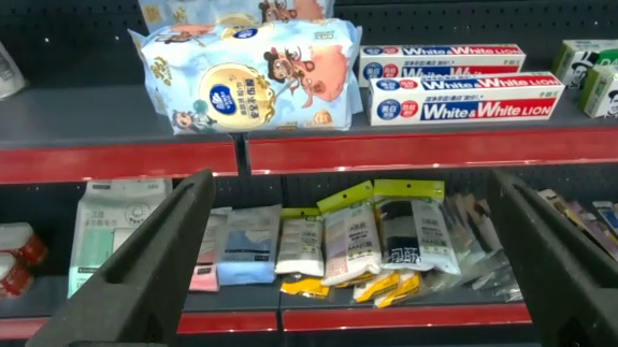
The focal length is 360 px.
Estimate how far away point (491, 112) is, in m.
0.40
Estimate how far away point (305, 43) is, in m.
0.34
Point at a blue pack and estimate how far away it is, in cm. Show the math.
Position in the image: (262, 76)
Edge pixels: (250, 27), (253, 129)
Size in pixels = sqrt((253 - 250)^2 + (129 - 27)^2) = 102 px
Physical size: about 10.4 cm
Distance from the camera = focal length * physical size / size in pixels = 360 * 10.4 / 102 = 36.7 cm
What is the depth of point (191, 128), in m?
0.40
